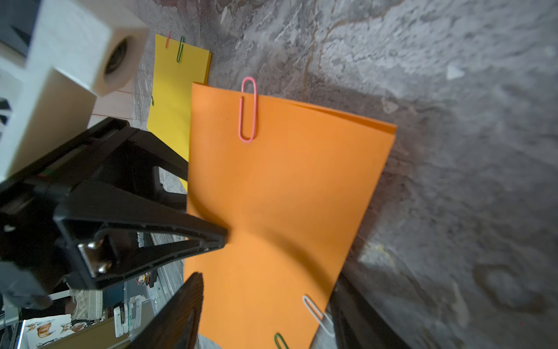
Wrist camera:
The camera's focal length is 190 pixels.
What's the hand-relative offset to the yellow document located at (x=175, y=75) (cm)? Positive means right and down and forward.
[-12.1, -7.9, +21.3]
What vertical offset, in the gripper frame, lies between the white paperclip located at (x=316, y=313) and the gripper's approach axis (cm)? Positive means down.
+2.1
quick check: the pink paperclip located at (x=247, y=141) left or right of the tool tip
left
